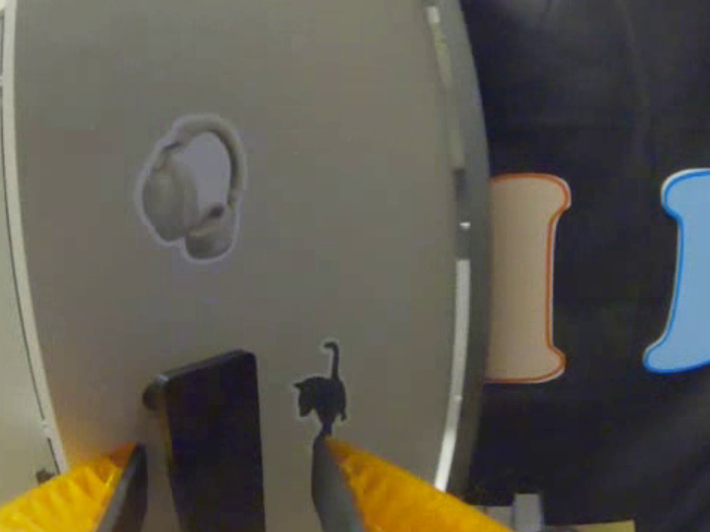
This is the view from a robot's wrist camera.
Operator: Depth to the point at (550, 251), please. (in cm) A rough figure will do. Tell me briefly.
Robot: Roughly 57cm.
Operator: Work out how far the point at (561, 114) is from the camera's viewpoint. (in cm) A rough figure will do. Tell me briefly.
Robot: About 52cm from the camera.
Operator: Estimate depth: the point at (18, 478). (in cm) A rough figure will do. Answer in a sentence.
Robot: It's 44cm away.
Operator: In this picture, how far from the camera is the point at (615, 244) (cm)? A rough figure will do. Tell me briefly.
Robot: Maybe 54cm.
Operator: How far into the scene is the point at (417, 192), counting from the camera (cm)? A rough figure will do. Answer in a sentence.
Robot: It's roughly 26cm from the lens.
